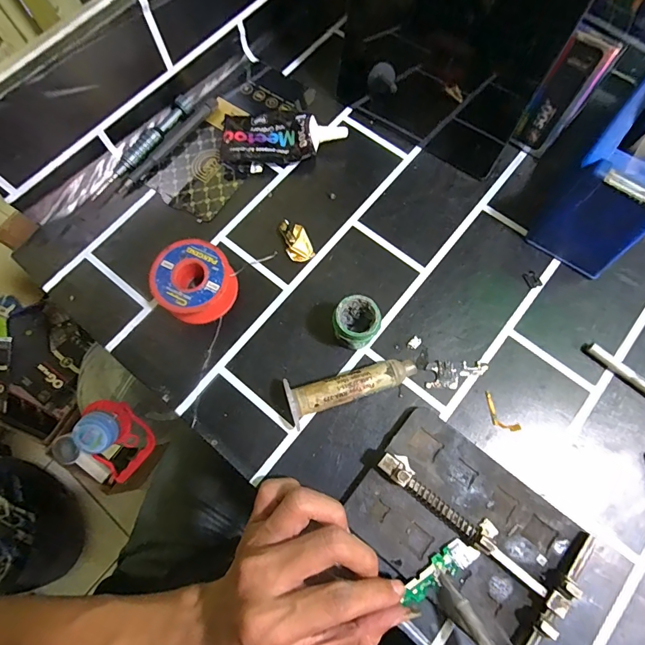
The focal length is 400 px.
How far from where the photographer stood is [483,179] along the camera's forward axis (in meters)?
0.327

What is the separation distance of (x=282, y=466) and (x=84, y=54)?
11.77 inches

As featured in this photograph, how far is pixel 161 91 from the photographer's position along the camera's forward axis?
1.063ft

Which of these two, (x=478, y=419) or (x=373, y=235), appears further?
(x=373, y=235)

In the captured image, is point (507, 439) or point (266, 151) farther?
point (266, 151)

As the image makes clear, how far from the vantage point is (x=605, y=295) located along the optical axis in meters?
0.298

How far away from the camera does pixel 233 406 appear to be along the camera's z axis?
276mm

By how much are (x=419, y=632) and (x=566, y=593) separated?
85 mm

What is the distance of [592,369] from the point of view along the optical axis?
0.280m

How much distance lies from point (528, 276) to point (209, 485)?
1.350 ft

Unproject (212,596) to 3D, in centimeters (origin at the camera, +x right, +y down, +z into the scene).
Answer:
(-7.0, 17.4, 25.6)

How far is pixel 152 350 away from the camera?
0.955ft

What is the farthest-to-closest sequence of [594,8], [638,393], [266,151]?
[266,151] > [638,393] > [594,8]

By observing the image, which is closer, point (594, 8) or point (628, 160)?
point (594, 8)

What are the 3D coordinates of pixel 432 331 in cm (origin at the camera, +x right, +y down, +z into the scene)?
(7.8, 0.6, 28.9)

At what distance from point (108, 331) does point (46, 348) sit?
0.818 meters

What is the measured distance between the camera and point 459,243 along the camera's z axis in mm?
311

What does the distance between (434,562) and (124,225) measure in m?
0.321

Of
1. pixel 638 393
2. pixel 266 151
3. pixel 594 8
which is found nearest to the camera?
pixel 594 8

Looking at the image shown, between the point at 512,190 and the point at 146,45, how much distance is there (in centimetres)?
29.7

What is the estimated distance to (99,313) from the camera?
295mm

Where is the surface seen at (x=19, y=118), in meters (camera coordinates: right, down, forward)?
(-0.195, -0.131, 0.260)

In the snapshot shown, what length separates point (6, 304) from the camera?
39.22 inches
